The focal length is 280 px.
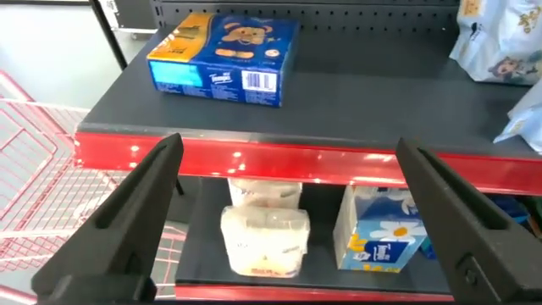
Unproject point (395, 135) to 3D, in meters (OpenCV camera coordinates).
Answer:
(0.141, -0.023, 0.307)

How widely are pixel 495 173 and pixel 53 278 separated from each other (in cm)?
36.5

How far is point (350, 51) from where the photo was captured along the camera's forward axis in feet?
1.484

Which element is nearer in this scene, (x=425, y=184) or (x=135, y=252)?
(x=135, y=252)

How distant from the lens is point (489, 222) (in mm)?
84

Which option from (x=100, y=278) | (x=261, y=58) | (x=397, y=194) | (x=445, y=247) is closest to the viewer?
(x=100, y=278)

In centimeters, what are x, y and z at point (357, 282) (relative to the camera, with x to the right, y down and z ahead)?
(19.5, 27.3, 60.6)

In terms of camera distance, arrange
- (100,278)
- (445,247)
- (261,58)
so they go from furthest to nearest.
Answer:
(261,58) > (445,247) > (100,278)

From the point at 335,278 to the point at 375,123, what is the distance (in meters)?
0.422

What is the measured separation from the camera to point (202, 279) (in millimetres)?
616

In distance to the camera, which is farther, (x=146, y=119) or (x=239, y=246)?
(x=239, y=246)

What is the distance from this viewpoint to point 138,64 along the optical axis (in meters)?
0.420

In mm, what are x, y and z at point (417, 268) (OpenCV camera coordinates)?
(338, 252, 627)

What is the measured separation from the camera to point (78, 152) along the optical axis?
1.020 ft

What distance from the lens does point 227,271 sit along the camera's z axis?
62.7cm

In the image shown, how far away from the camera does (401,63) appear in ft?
1.393

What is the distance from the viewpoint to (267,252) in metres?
0.544

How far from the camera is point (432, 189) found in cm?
10.0

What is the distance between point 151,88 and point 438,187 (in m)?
0.361

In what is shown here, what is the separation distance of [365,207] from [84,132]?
43.9 cm

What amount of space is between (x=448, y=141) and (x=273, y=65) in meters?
0.208

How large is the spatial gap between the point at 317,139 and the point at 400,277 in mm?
487

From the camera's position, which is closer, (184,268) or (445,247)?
(445,247)
